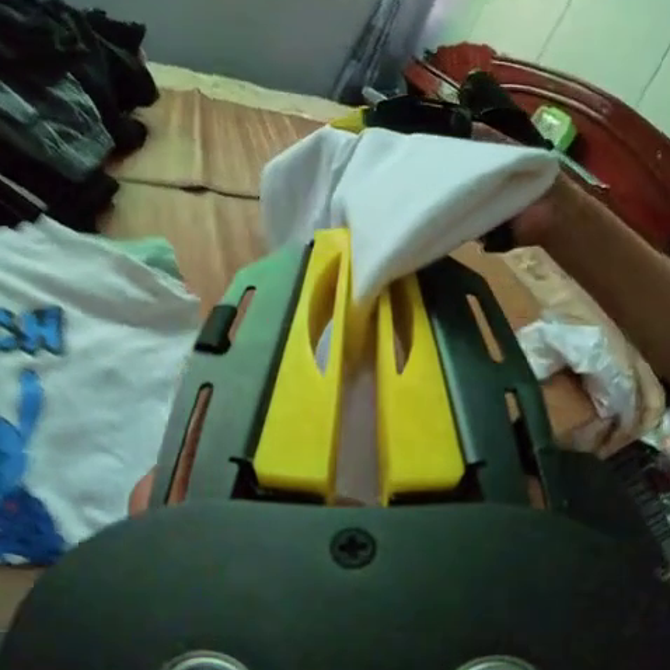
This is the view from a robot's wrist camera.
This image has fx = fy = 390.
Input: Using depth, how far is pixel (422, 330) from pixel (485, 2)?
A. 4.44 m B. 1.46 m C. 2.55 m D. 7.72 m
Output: C
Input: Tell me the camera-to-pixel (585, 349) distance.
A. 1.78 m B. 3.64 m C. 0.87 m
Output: C
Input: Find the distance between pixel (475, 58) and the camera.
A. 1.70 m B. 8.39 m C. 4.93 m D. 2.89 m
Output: A
